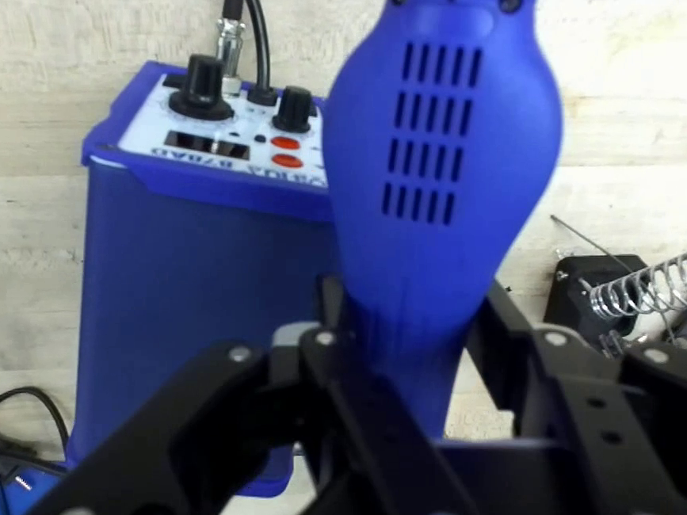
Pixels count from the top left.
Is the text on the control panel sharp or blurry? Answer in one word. Blurry
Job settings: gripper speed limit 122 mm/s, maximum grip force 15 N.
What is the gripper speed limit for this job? 122 mm/s
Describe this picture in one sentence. A black gripper holds a blue plastic object with rows of slots above a pale wooden surface, with a blue control unit with knobs on the left and a metal coil on a black base on the right.
Which is further off, the spot at (272, 123) or the spring stand at pixel (663, 280)? the spring stand at pixel (663, 280)
How far do you reckon the spot at (18, 360) is from the spring stand at pixel (663, 280)? Report lengths in cm. 39.6 centimetres
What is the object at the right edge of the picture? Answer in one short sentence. It is a metal spring coil holder on a black base.
What's the distance to the spot at (61, 165) from the camera position? Report lengths in cm. 31.2 centimetres
How far is the spot at (18, 360) beyond the spot at (139, 464) as seen from the camera? Report lengths in cm. 28.5 centimetres
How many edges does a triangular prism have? Nine edges
